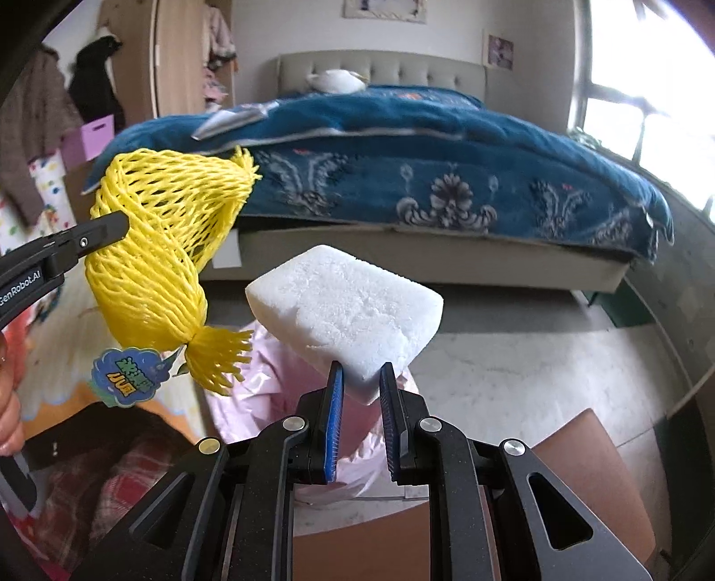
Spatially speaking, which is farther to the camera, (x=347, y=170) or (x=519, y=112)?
(x=519, y=112)

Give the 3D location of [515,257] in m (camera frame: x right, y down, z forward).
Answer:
(0.418, -0.125, 0.655)

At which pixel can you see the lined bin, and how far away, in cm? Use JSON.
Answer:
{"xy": [277, 385], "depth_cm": 46.3}

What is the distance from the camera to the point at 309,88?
158.6 centimetres

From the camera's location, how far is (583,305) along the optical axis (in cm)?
87.2

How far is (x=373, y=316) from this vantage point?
0.454ft

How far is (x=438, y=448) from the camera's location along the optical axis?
66mm

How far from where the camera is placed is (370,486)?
45.6 centimetres

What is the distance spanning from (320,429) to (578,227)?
78.4 centimetres

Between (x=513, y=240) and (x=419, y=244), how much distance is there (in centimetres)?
25.3

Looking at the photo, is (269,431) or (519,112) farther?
(519,112)

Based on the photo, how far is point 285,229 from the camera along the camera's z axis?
1.993 ft

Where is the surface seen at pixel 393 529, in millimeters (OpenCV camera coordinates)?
(30, 205, 188)

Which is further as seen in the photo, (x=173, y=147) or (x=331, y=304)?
(x=173, y=147)

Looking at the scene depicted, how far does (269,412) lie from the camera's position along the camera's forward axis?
441 millimetres

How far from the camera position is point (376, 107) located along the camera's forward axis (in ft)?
1.382

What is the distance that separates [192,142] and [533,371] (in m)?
1.017

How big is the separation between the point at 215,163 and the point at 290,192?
0.344 m
